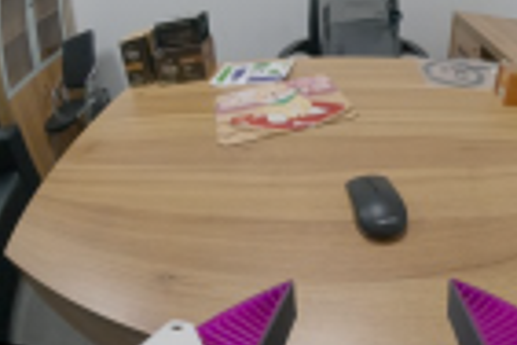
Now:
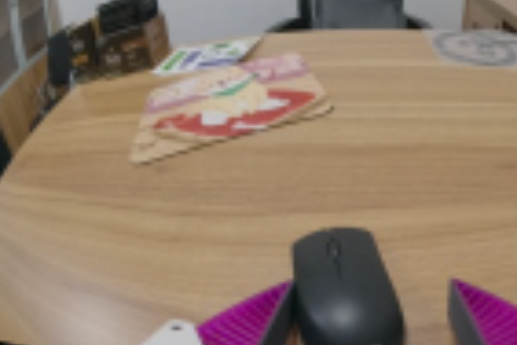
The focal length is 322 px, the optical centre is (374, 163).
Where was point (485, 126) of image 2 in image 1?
[453, 127]
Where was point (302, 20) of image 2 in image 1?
[312, 41]
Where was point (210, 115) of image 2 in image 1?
[274, 116]
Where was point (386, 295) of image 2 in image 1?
[398, 198]
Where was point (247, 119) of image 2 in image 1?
[301, 119]
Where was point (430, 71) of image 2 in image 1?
[419, 91]
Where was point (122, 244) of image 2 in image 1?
[229, 191]
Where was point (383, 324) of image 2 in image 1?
[397, 209]
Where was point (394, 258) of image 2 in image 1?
[399, 190]
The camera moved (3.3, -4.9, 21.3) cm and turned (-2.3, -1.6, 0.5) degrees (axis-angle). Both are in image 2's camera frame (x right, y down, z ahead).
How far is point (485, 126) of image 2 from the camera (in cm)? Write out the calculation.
Same point in image 1: (453, 127)
Lens distortion: too large to triangulate
Depth ≈ 35.0 cm
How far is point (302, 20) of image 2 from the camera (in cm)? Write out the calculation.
Same point in image 1: (312, 41)
Lens distortion: too large to triangulate
Depth ≈ 119.8 cm
